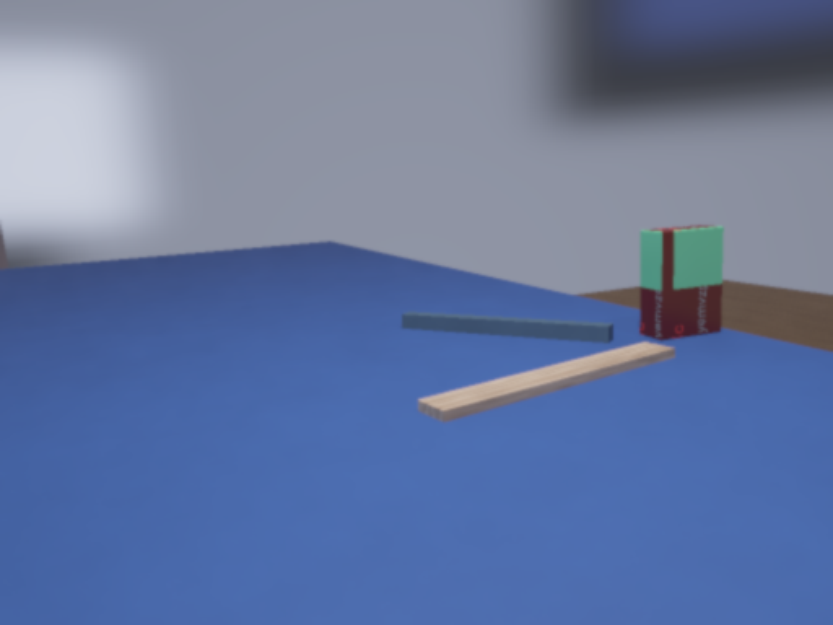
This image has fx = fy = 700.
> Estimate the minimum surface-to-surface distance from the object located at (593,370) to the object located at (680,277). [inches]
1.3
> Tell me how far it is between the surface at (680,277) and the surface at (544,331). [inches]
4.0
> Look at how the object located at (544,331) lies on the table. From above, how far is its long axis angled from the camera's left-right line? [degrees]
31
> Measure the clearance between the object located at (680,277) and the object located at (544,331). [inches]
1.0
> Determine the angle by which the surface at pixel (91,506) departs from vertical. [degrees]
90
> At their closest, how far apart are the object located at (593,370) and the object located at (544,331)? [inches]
1.3
